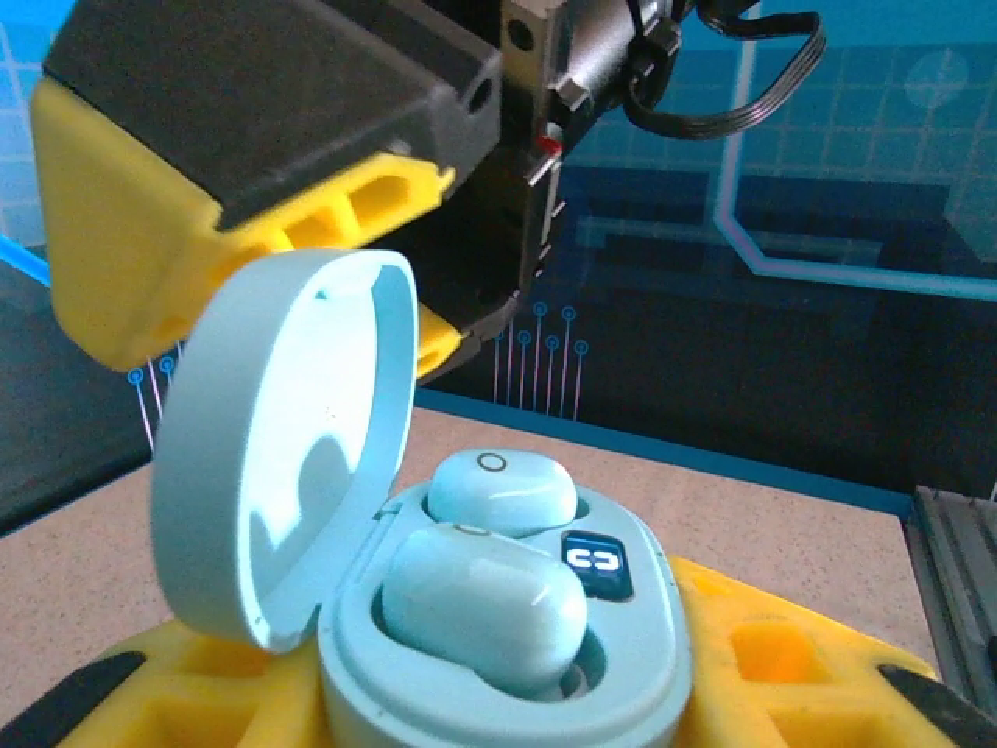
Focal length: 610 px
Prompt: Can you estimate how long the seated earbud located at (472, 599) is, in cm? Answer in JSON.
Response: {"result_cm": 2.0}

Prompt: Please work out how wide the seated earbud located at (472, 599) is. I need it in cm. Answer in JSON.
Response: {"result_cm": 1.3}

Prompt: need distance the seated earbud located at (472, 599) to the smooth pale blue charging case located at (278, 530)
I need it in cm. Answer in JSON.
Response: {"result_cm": 2.9}

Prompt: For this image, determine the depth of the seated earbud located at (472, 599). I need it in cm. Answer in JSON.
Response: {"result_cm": 5.6}

